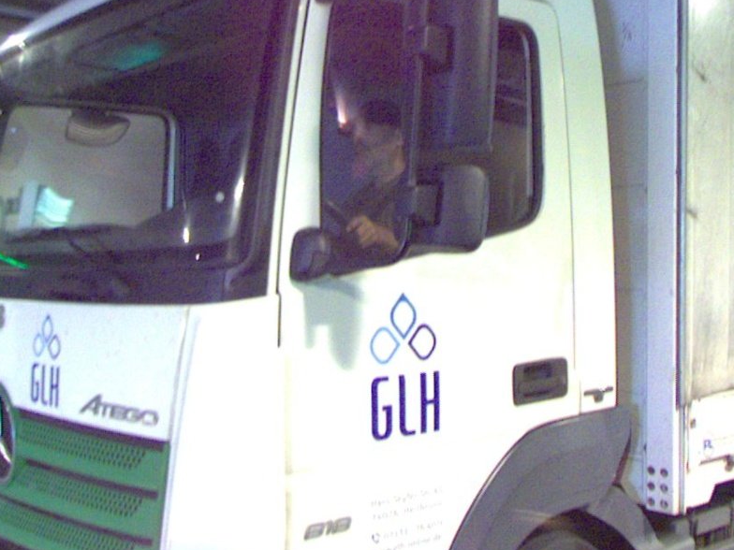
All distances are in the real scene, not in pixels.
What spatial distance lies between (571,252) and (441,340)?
66cm

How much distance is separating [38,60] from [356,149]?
2015mm

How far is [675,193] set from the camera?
3345mm

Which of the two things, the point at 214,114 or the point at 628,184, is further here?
the point at 214,114

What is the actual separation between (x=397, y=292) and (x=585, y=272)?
872 mm

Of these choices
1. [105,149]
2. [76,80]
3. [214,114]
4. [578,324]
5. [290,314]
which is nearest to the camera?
[290,314]

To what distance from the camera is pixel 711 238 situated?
3.23 metres

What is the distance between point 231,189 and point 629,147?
203 centimetres

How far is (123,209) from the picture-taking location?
3.03 metres

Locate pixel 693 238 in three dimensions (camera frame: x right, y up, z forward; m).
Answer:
(1.09, 0.12, 3.28)

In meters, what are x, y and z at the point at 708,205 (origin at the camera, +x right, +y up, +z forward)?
(1.11, 0.22, 3.21)

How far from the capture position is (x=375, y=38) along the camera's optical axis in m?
2.46

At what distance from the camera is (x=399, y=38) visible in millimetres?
2487

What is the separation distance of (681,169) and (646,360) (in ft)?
2.16

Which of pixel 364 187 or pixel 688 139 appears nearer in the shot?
pixel 364 187

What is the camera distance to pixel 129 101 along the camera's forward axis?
4121 millimetres

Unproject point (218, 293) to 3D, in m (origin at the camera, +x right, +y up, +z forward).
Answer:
(-0.40, -0.05, 2.45)

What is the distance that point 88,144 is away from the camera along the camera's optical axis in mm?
4109

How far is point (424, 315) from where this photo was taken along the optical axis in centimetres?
250

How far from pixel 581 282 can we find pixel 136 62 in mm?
1737

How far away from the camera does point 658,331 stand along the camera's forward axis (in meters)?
3.40

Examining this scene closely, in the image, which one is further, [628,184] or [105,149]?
[105,149]

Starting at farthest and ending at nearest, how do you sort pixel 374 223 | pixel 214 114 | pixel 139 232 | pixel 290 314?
1. pixel 214 114
2. pixel 139 232
3. pixel 374 223
4. pixel 290 314
